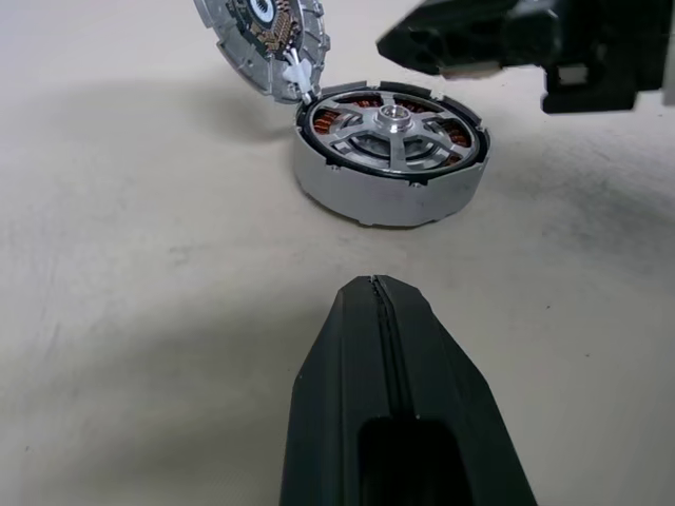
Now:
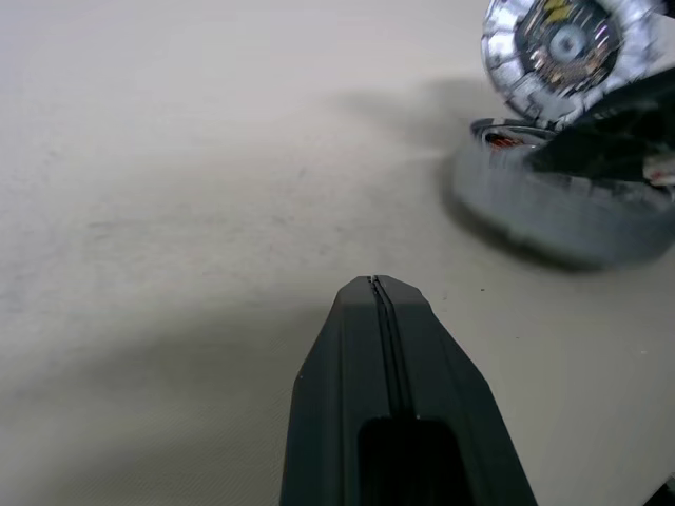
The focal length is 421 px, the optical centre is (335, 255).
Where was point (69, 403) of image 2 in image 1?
[175, 421]
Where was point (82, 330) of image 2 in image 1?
[177, 351]
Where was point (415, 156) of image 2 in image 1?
hidden
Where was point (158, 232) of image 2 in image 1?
[233, 254]
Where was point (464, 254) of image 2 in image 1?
[525, 270]
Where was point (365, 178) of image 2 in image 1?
hidden
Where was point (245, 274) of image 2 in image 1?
[319, 294]
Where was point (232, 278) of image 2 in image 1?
[307, 299]
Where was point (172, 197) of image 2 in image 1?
[242, 219]
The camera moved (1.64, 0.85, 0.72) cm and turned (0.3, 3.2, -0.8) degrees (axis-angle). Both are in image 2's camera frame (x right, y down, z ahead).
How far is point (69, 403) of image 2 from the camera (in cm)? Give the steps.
In image 1: (175, 421)
Lens distortion: small
Corrected for the turn = (175, 421) rotated by (-0.3, -3.2, 0.8) degrees = (145, 425)
Shift in x = 145 - 69 = 76 px
Pixels from centre = 145 - 335 = -190 px
Depth = (focal length * move right - pixels from centre * move ahead) / shift = (421 * 1.64 - (-190) * 0.72) / 76 = (690.44 - (-136.8)) / 76 = 827.24 / 76 = 10.9 cm
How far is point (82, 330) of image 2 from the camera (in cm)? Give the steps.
In image 1: (177, 351)
Lens distortion: small
Corrected for the turn = (177, 351) rotated by (-0.3, -3.2, 0.8) degrees = (148, 353)
Shift in x = 148 - 82 = 66 px
Pixels from centre = 148 - 335 = -187 px
Depth = (focal length * move right - pixels from centre * move ahead) / shift = (421 * 1.64 - (-187) * 0.72) / 66 = (690.44 - (-134.64)) / 66 = 825.08 / 66 = 12.5 cm
